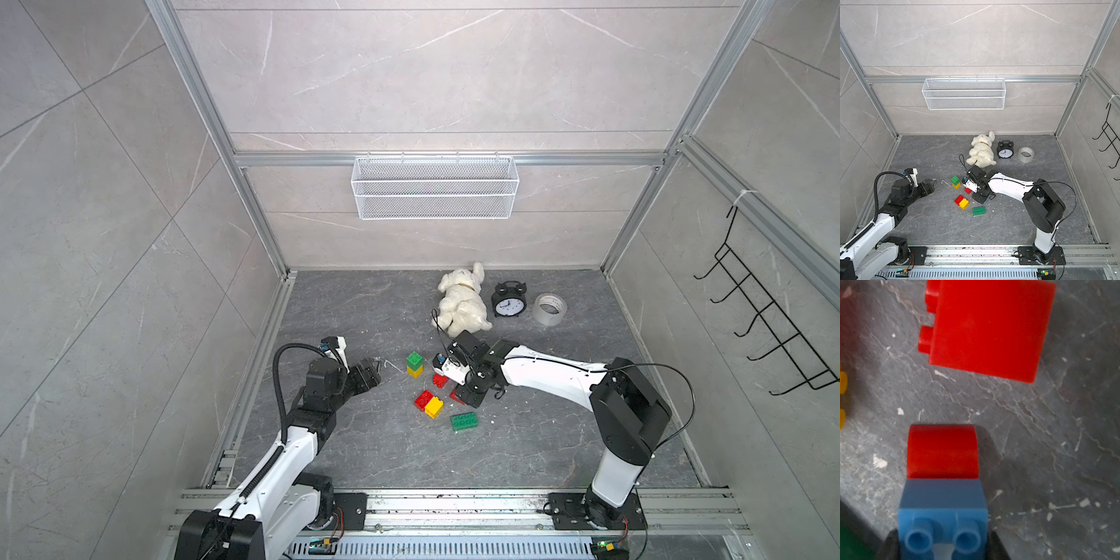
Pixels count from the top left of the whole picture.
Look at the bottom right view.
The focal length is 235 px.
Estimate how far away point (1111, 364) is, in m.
0.115
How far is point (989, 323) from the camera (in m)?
0.079
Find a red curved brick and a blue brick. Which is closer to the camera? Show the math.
Red curved brick: at (942, 451), depth ≈ 10.1 cm
Blue brick: at (942, 510), depth ≈ 8.0 cm
Compare the depths: 8.0 < 10.1
Closer to the camera: blue brick
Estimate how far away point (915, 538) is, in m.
0.080
